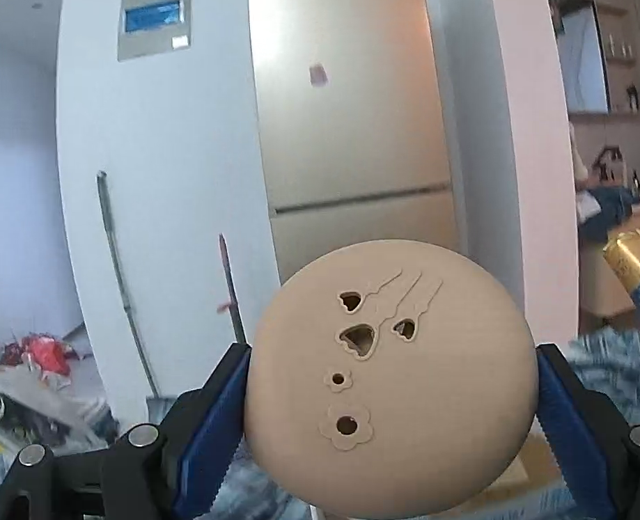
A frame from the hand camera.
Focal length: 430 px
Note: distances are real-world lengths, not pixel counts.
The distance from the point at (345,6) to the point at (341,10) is 0.6 inches.
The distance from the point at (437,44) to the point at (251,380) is 72.2 inches.
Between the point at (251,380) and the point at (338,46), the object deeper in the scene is the point at (338,46).
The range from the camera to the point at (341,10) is 41.8 inches.
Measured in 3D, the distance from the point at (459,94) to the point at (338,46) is 28.0 inches.
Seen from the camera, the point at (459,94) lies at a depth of 61.6 inches.
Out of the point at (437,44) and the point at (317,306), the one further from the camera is the point at (437,44).
